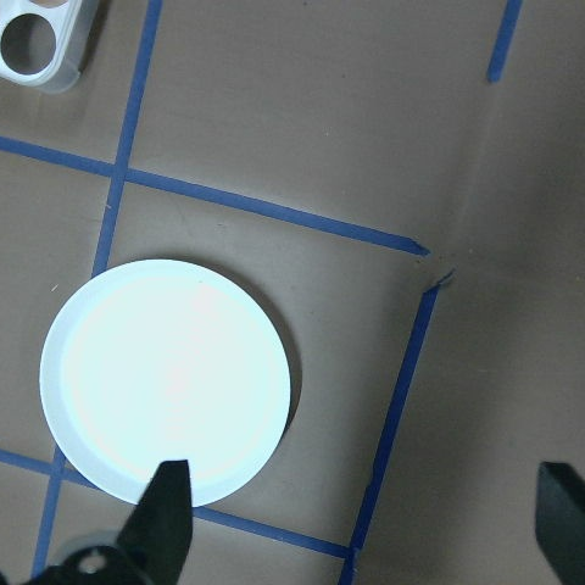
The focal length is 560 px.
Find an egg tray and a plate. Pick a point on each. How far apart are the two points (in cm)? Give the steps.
Egg tray: pixel (35, 48), depth ~ 39.4 cm
Plate: pixel (165, 366), depth ~ 41.6 cm
Difference across the image ~ 24.1 cm
Depth difference = 41.6 - 39.4 = 2.2 cm
Total distance = sqrt(difference across the image**2 + depth difference**2) = sqrt(24.1**2 + 2.2**2) = 24.2 cm
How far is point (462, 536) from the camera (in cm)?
41.5
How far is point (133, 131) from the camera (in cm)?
40.2
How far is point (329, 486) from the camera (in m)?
0.42
